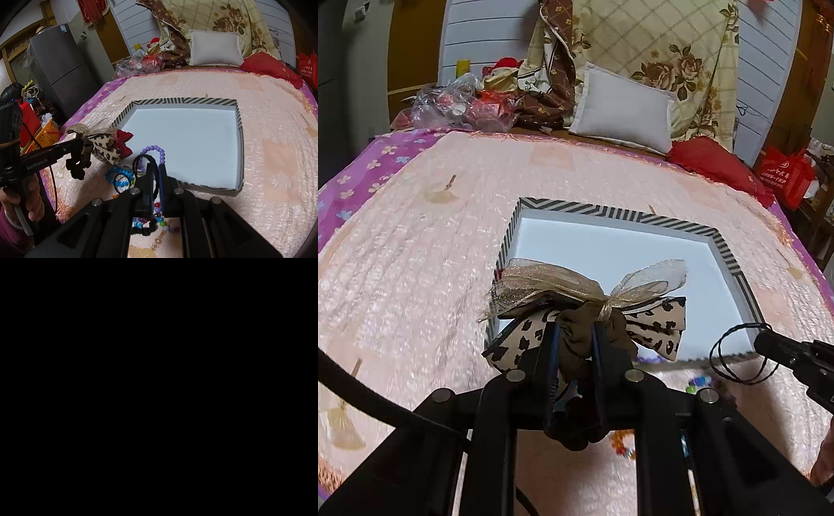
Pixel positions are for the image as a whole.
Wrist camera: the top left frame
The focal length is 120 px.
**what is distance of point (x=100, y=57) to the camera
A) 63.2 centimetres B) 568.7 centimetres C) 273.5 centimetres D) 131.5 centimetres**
D)

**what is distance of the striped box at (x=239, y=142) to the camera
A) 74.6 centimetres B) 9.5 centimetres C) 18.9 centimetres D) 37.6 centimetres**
C)

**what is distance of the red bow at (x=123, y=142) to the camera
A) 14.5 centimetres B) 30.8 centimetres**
B)

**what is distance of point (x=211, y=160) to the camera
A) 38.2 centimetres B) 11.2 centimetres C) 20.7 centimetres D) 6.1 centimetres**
C)

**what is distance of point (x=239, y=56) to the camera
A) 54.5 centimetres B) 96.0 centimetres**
A)

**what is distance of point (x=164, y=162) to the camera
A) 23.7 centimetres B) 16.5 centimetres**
A)

